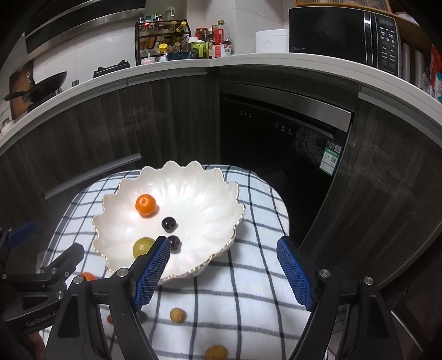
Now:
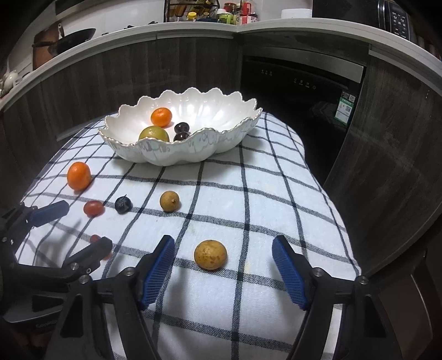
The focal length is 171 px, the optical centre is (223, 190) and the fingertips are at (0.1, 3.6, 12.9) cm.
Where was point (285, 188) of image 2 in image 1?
[269, 287]
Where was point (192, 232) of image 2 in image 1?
[200, 337]
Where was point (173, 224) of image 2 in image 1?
[185, 332]
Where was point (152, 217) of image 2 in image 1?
[166, 326]
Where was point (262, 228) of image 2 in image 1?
[251, 327]
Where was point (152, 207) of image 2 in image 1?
[164, 317]
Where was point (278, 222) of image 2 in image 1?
[263, 321]
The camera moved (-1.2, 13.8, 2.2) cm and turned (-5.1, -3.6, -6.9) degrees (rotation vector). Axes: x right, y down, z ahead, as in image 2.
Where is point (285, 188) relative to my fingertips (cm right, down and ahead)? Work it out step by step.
In image 1: (269, 287)
Lens distortion: too large to triangulate
Depth by eye ≈ 21.1 cm
Right of the camera ≈ 8.0 cm
Down from the camera ≈ -0.3 cm
Offset = (right, down, depth) - fingertips = (8.0, -0.3, 21.1) - (0.1, 3.6, 12.9) = (7.9, -3.9, 8.2) cm
Is that point where the fingertips would close? no
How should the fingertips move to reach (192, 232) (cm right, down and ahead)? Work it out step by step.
In image 1: (200, 337)
Lens distortion: too large to triangulate
Depth by eye ≈ 16.6 cm
Right of the camera ≈ -3.1 cm
Down from the camera ≈ 4.2 cm
Offset = (right, down, depth) - fingertips = (-3.1, 4.2, 16.6) - (0.1, 3.6, 12.9) = (-3.2, 0.6, 3.7) cm
Is that point where the fingertips would close? no
